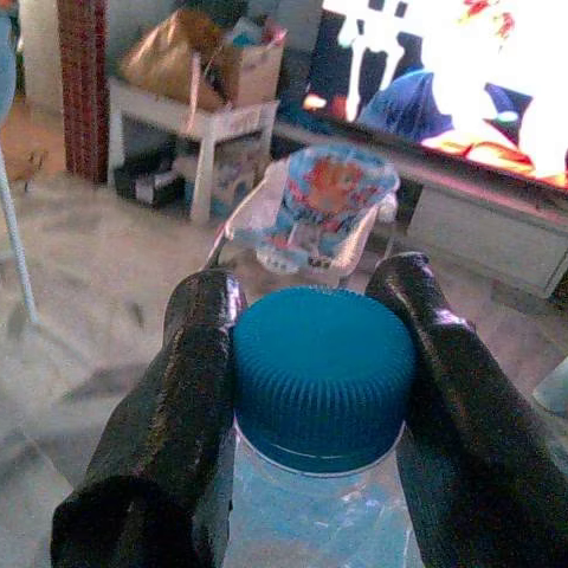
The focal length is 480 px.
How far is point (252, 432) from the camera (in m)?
0.08
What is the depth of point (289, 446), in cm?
7.3
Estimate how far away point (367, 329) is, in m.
0.08
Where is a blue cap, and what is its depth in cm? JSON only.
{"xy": [324, 357], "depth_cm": 7.3}
